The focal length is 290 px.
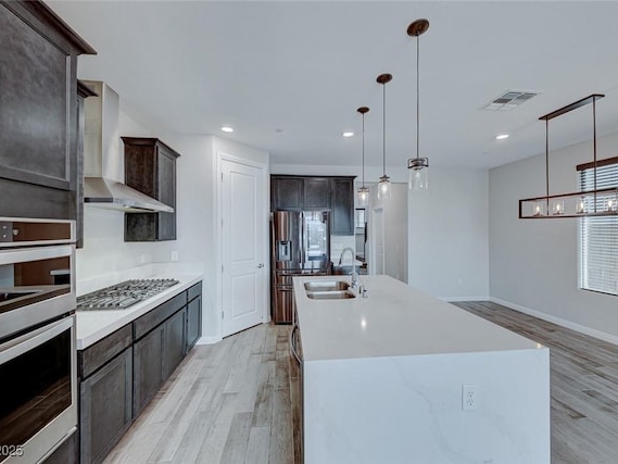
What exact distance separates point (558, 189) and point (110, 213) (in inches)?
237

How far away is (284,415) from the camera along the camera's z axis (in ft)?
7.46

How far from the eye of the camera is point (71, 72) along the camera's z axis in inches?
56.6

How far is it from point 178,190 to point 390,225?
4.94 m

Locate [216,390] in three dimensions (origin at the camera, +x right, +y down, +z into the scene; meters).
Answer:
(-0.84, 1.45, 2.64)

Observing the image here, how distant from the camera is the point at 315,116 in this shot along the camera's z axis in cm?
313

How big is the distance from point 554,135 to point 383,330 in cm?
395

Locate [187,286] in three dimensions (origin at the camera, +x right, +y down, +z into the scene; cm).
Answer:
(-132, 59, 314)

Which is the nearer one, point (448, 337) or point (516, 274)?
point (448, 337)

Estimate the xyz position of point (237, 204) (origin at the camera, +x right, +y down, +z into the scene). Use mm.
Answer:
(-1017, -384, 4092)

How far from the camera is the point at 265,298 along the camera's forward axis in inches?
179

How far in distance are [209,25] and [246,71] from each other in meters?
0.50

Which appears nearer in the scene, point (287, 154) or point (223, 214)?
point (223, 214)

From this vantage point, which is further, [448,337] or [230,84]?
[230,84]

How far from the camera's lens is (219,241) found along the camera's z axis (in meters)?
3.80

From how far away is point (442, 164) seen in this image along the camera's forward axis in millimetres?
5491

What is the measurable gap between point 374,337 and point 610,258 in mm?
4299

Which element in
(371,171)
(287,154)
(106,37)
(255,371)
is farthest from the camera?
(371,171)

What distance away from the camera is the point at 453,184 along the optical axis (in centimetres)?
586

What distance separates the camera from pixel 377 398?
1.33m

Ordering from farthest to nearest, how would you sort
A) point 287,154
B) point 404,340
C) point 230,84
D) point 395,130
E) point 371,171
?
point 371,171 → point 287,154 → point 395,130 → point 230,84 → point 404,340

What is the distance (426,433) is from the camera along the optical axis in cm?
136

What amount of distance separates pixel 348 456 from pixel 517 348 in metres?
0.96
